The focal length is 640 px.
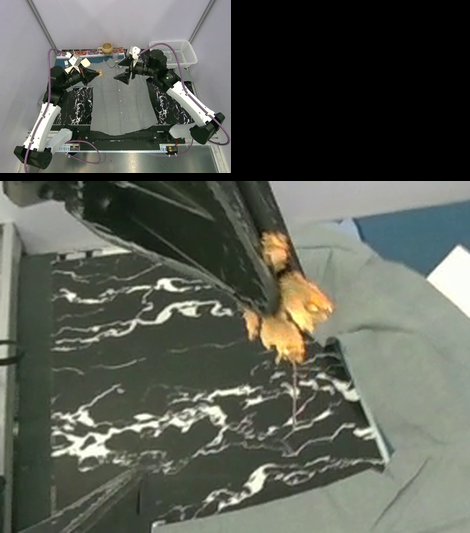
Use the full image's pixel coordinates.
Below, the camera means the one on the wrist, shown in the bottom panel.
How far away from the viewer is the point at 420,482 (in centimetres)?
54.7

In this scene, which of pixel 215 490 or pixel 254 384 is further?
pixel 254 384

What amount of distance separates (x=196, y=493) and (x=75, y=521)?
0.457 m

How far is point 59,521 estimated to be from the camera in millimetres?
115

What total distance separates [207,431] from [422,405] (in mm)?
203

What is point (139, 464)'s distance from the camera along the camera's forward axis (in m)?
0.585

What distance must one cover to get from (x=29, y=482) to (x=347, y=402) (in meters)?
0.297

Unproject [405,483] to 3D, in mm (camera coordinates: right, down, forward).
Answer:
(152, 113, 549)

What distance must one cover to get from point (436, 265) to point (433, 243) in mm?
39

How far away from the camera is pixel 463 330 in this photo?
0.644 meters

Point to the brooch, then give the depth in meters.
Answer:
[286,306], 0.221 meters

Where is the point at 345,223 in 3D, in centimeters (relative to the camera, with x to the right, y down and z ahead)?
(13.4, -16.0, 76.8)

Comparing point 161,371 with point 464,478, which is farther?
point 161,371

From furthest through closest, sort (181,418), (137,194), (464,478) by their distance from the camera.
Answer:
(181,418) → (464,478) → (137,194)

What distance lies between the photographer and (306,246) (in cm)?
70.8

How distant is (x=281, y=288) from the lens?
0.220 metres

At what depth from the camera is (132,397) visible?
63.2cm

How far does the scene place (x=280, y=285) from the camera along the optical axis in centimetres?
21.9
